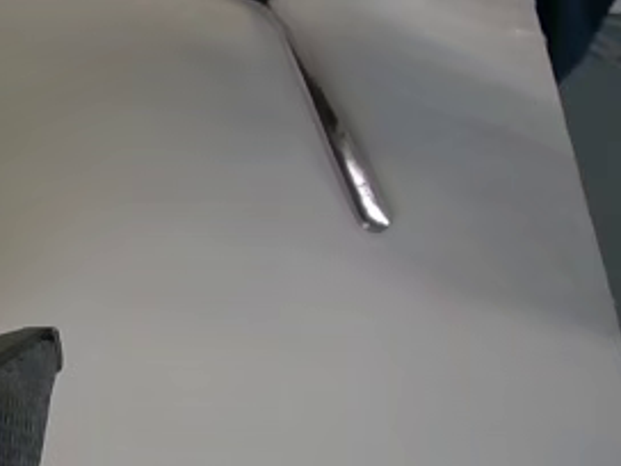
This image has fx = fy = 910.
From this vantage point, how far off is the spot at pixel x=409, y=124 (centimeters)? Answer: 35.9
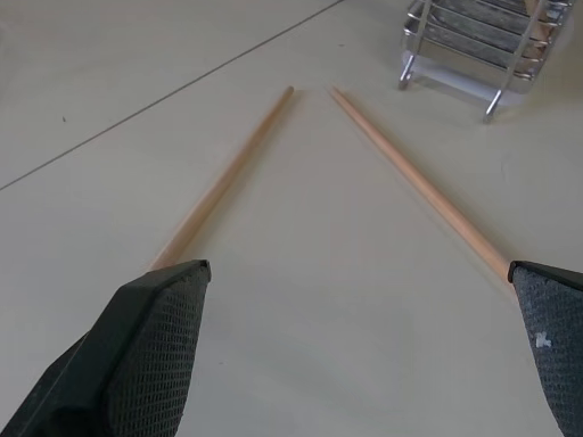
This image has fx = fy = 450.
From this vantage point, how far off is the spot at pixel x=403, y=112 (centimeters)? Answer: 27.0
